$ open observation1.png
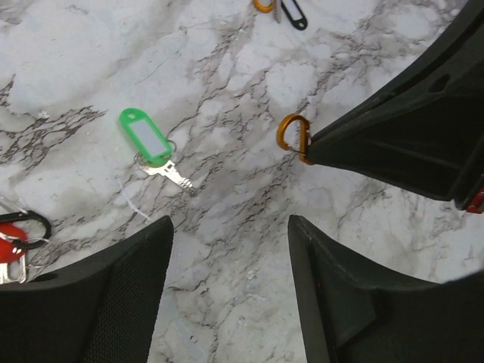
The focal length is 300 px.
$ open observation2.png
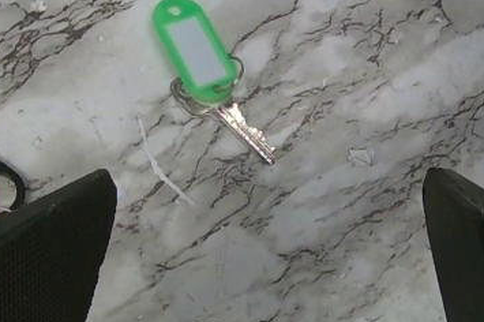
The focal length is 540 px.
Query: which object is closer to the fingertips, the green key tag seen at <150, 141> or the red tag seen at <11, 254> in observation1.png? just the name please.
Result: The green key tag.
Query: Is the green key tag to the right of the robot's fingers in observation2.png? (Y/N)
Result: N.
